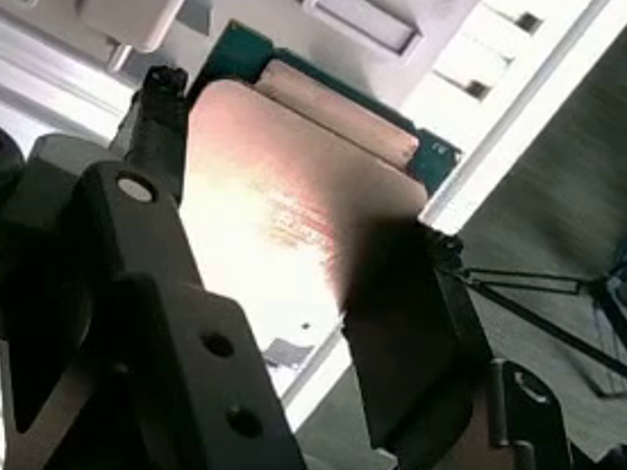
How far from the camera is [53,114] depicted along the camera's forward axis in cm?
45.0

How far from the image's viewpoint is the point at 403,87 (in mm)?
451

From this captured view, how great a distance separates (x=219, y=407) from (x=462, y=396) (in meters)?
0.06

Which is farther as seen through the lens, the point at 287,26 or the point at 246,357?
the point at 287,26

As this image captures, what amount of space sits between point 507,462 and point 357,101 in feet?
0.21

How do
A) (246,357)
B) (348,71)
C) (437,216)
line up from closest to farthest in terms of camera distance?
(246,357) → (348,71) → (437,216)

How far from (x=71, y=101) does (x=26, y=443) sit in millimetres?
372

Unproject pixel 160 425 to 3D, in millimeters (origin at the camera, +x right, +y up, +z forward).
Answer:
(-13, -17, 77)

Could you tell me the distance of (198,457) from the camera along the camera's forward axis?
0.07 m

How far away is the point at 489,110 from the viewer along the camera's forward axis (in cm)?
47.0

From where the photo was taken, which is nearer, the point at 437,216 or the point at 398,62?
the point at 398,62

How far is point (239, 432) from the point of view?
0.261ft

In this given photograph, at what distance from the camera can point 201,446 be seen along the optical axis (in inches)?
2.84

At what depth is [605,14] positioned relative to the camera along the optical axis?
17.64 inches

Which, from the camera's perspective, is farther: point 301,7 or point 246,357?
point 301,7

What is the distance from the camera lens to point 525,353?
166.0 centimetres

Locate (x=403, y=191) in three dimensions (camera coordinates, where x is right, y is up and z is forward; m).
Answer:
(0.014, 0.007, 0.149)

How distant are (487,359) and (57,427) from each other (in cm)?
6.2

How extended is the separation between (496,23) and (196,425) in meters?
0.40

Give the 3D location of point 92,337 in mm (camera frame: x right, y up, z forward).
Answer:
(-23, -11, 92)

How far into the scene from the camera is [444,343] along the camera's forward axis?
13.2cm

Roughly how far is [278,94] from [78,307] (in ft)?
0.18

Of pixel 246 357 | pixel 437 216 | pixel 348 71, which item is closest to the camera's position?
pixel 246 357
